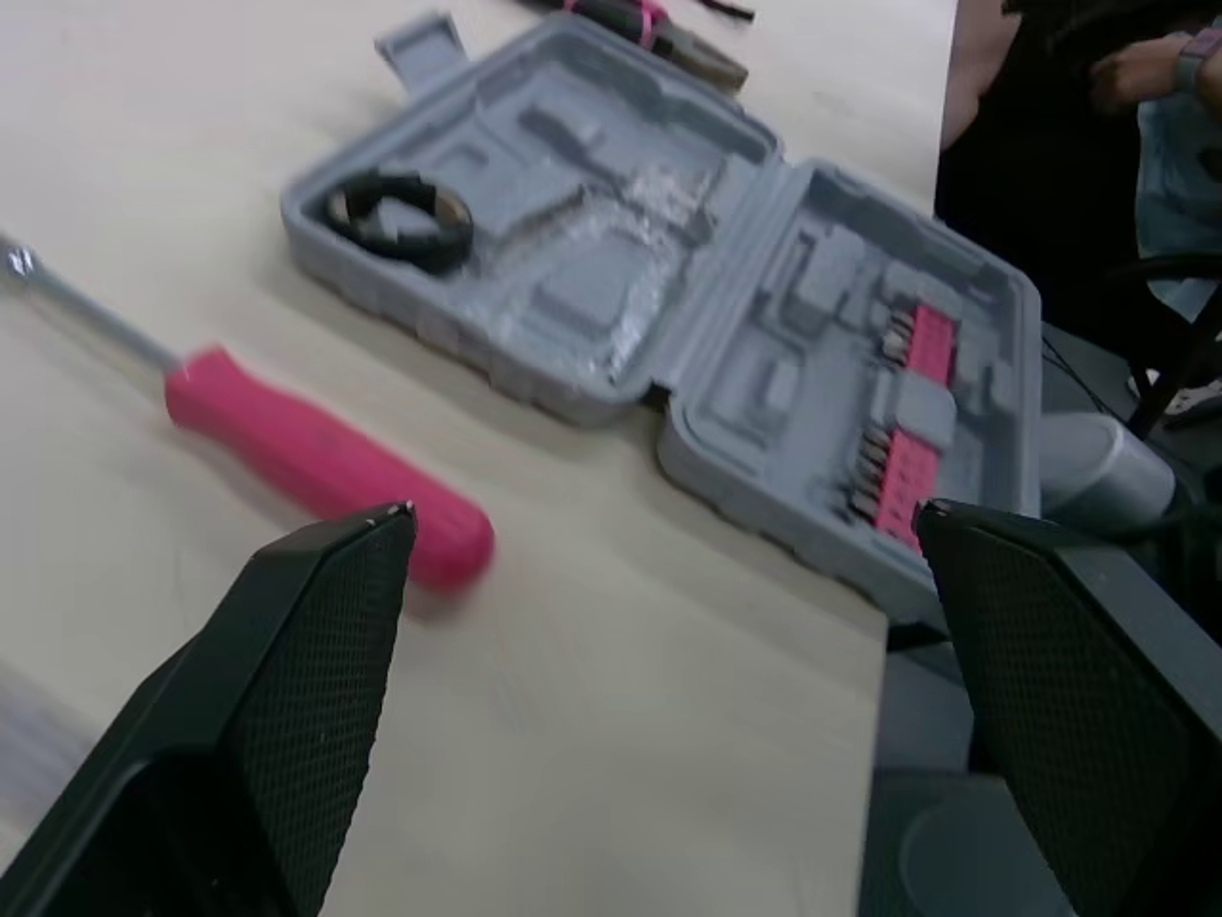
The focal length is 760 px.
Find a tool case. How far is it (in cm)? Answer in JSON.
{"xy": [842, 354], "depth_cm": 26.5}
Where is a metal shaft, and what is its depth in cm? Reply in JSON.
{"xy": [86, 306], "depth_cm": 19.5}
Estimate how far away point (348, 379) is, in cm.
20.9
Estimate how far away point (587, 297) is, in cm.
24.3
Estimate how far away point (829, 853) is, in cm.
17.3
